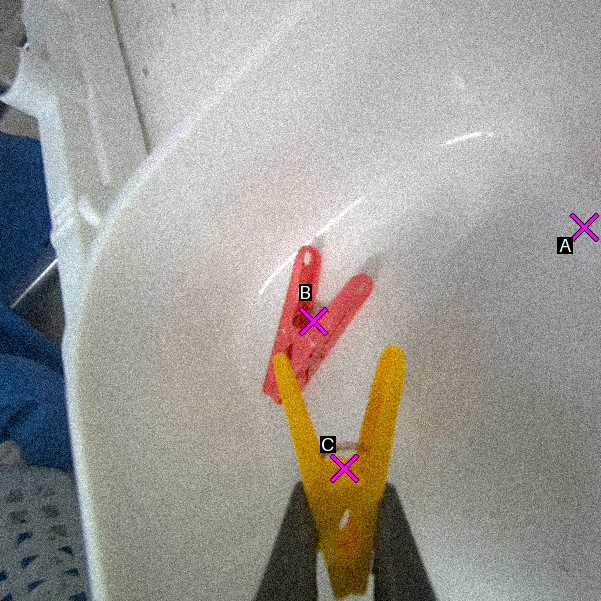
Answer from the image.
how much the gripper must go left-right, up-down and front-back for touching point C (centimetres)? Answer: I'd say 0.1 centimetres to the left, 1.3 centimetres up and 0.1 centimetres back.
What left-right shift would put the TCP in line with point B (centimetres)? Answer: 1.4 centimetres to the left, more or less.
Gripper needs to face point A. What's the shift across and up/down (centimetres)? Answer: 6.7 centimetres to the right and 5.8 centimetres up should do it.
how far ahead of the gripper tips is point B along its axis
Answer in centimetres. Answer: 6.0 centimetres ahead.
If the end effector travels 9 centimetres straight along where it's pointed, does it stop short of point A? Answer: No.
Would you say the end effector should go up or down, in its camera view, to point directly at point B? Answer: Should be up.
